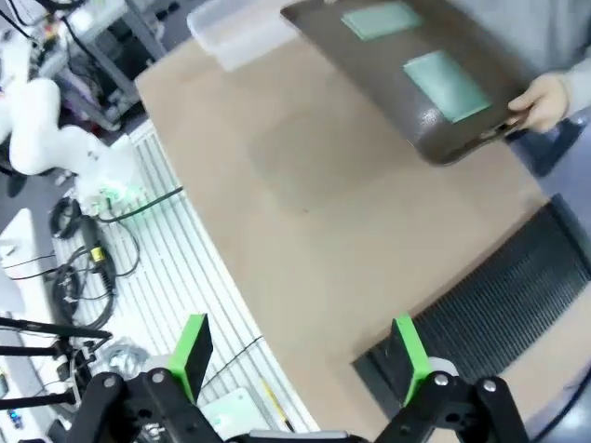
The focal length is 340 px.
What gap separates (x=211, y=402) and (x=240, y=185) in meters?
0.491

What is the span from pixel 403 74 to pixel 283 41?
400 millimetres

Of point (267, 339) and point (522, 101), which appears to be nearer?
point (522, 101)

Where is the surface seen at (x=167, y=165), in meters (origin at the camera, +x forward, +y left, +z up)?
(0.882, 0.357, 0.160)

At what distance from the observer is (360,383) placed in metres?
0.506

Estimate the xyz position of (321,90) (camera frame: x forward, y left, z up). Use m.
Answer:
(0.673, -0.055, 0.279)

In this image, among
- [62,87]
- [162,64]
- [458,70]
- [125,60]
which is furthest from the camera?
[125,60]

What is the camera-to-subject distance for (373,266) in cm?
55.7

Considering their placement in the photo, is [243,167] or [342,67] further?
[243,167]

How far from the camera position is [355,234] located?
0.578 meters

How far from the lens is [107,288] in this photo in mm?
782

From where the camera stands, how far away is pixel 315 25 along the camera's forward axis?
0.486m

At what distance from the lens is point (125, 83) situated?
5.452ft

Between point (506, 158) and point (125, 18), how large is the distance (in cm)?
174.8

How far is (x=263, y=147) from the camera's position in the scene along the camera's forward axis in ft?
2.174

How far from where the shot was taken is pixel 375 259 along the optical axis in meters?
0.559

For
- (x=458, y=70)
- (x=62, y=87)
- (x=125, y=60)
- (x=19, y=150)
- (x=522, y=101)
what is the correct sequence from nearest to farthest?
(x=522, y=101)
(x=458, y=70)
(x=19, y=150)
(x=62, y=87)
(x=125, y=60)

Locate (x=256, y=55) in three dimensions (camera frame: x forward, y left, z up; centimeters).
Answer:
(71.7, 9.2, 39.2)

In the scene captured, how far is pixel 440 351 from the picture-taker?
47.7 cm

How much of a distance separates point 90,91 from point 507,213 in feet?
7.503

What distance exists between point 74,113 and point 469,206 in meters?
2.532

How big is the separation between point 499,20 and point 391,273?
1.582 ft

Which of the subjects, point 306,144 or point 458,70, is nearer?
point 458,70
